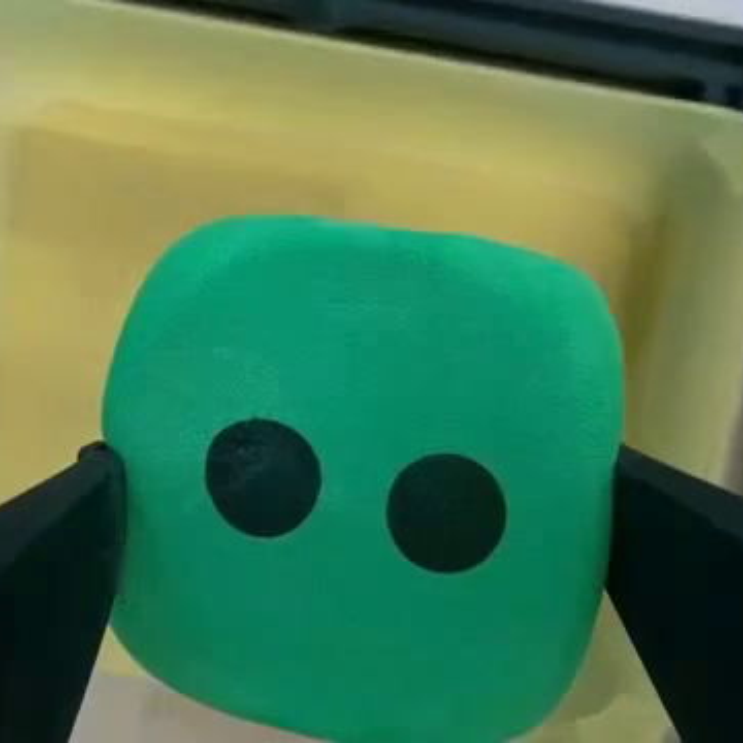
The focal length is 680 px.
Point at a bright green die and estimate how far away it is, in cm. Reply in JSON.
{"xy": [362, 479], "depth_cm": 9.8}
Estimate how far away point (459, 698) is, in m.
0.10
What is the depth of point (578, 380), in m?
0.09
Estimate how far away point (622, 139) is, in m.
0.22
